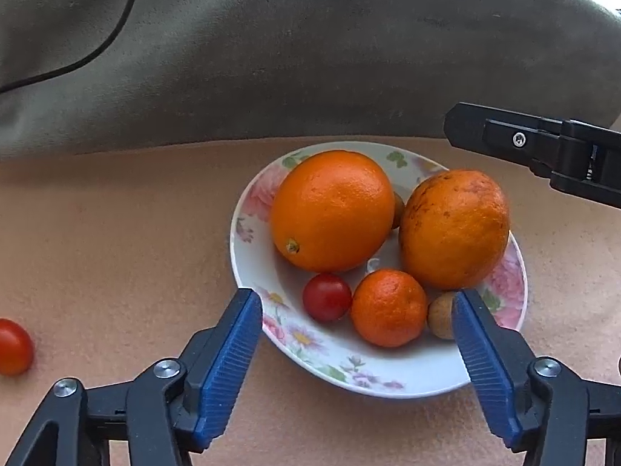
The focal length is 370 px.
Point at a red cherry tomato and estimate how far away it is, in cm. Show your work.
Location: (325, 297)
Endpoints: (309, 280), (343, 315)
Size in pixels = sqrt((343 - 309)^2 + (315 - 280)^2) = 49 px
True size ≈ 2.5 cm
Distance from the camera = focal length * true size / size in pixels = 370 * 2.5 / 49 = 18.9 cm
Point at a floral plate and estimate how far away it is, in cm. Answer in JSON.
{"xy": [426, 368], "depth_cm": 16.7}
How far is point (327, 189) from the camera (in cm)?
18.0
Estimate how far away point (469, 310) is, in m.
0.10
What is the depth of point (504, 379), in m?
0.07
